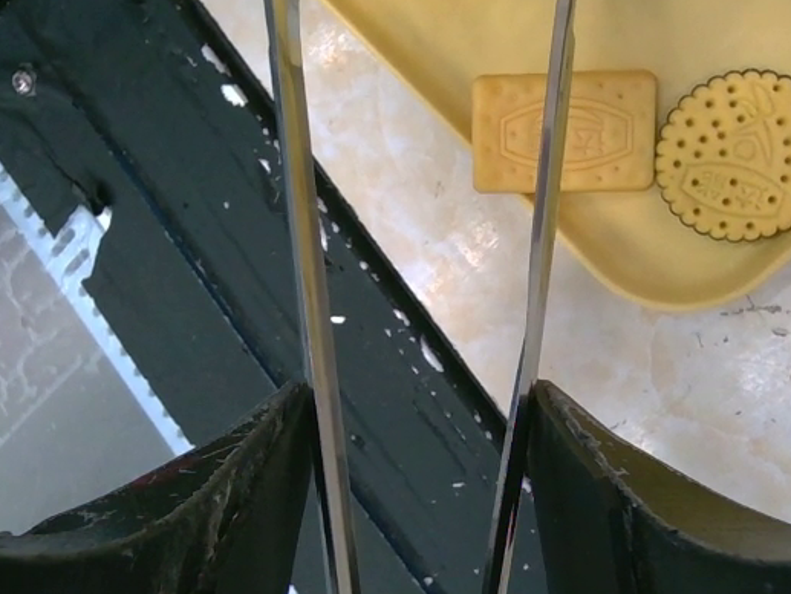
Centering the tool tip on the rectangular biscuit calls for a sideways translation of 58 millimeters to the right.
